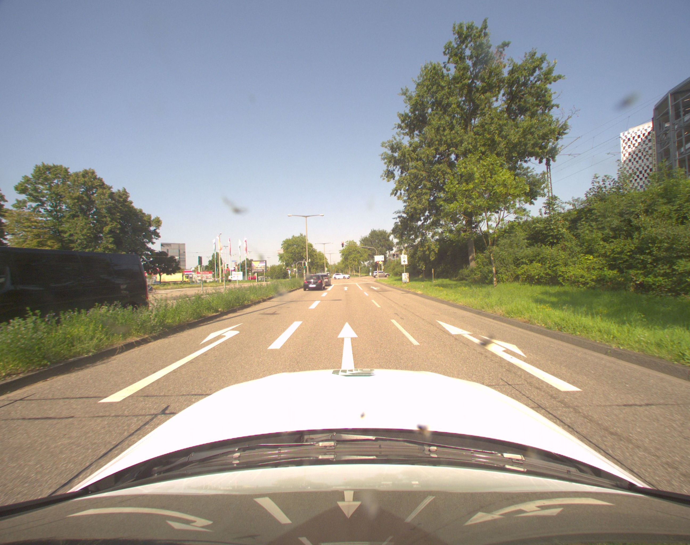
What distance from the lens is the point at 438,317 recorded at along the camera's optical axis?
850 cm

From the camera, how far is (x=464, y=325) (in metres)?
7.30

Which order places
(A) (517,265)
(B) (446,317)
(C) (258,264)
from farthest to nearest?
(C) (258,264) > (A) (517,265) > (B) (446,317)

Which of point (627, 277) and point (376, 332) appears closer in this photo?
point (376, 332)

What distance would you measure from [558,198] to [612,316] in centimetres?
1489

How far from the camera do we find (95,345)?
15.8 feet

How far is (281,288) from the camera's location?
59.7 ft

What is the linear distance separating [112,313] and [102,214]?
57242 millimetres

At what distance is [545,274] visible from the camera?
14.0 metres

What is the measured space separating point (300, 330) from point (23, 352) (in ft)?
15.5

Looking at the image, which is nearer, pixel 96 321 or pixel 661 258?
pixel 96 321

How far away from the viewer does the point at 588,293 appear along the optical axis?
32.1 feet

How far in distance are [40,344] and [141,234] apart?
231 ft

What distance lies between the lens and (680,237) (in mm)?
8342

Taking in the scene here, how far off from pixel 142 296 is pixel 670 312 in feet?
49.0

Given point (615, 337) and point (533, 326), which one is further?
point (533, 326)

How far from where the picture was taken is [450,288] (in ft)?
57.8

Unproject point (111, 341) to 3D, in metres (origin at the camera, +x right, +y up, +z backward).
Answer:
(-4.84, -1.40, -5.25)

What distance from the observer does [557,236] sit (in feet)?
56.9

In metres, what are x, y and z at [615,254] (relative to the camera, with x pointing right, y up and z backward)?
(11.27, 0.69, -10.94)

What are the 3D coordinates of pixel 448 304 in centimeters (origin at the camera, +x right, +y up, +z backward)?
(438, -145, -1148)

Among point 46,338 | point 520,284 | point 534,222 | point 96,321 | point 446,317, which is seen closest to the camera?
point 46,338

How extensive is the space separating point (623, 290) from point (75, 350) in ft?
53.9
